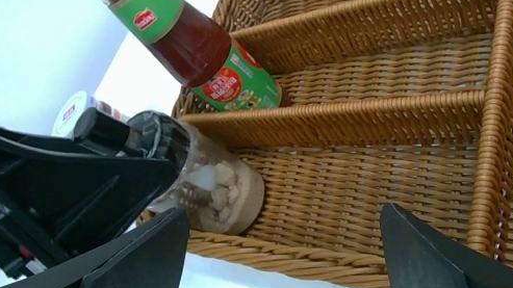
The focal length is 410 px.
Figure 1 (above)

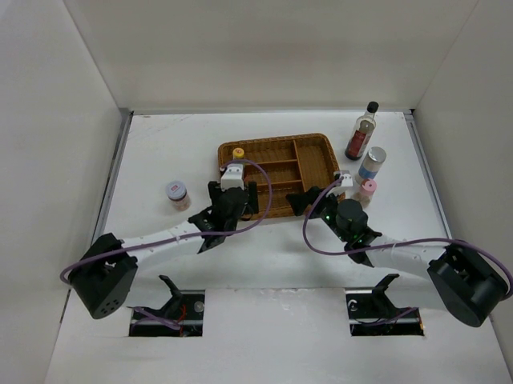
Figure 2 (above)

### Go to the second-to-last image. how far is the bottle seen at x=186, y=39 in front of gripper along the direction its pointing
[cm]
approximately 16.3 cm

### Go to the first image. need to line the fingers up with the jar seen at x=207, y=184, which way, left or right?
left

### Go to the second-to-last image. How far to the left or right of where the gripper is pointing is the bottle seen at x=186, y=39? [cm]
left by 7.0 cm

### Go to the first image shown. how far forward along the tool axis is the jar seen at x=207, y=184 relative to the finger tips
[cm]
approximately 8.9 cm

